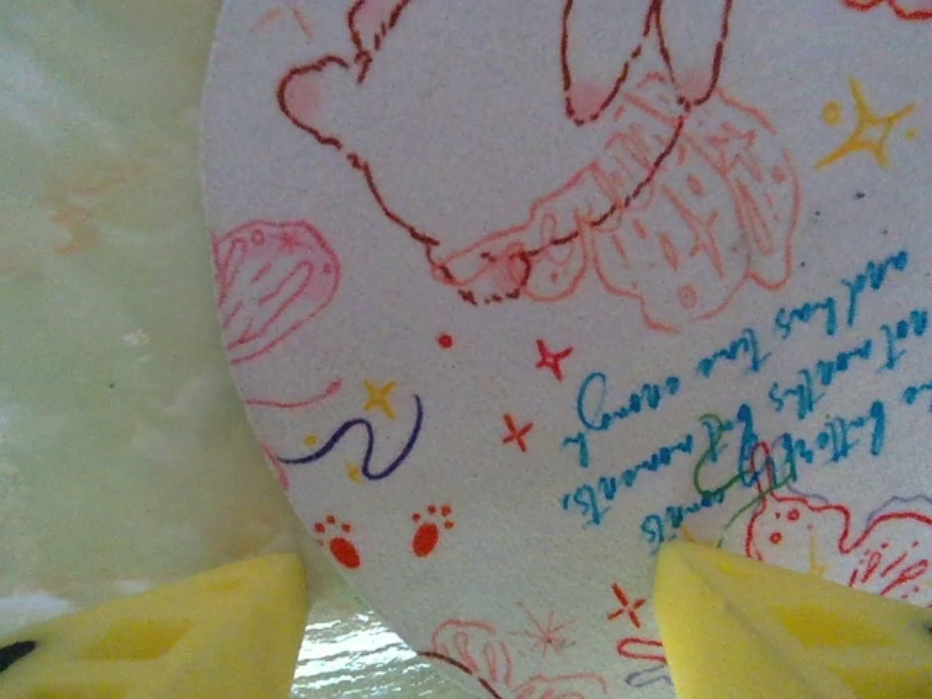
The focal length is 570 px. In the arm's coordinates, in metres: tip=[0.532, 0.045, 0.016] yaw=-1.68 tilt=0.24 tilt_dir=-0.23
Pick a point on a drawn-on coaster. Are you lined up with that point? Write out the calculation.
Drawn-on coaster: at (574, 268)
Going straight down, the gripper lands at: (480, 572)
Gap right in the picture ~ 0.015 m
Gap up in the picture ~ 0.049 m
Picture right, in the arm's axes = (cos(yaw), sin(yaw)) = (cos(-1.68), sin(-1.68)) = (-0.109, -0.994)
Picture up, in the arm's axes = (-sin(yaw), cos(yaw)) = (0.994, -0.109)
Move = gap right * picture right + gap up * picture up = 0.015 * (-0.109, -0.994) + 0.049 * (0.994, -0.109) = (0.047, -0.020) m
Goal = tip + move = (0.532, 0.045) + (0.047, -0.020) = (0.579, 0.025) m
Length of the move = sqrt(0.047**2 + (-0.020)**2) = 0.051 m
Lined up (within 0.02 m)? 0.051 >= 0.02, so no
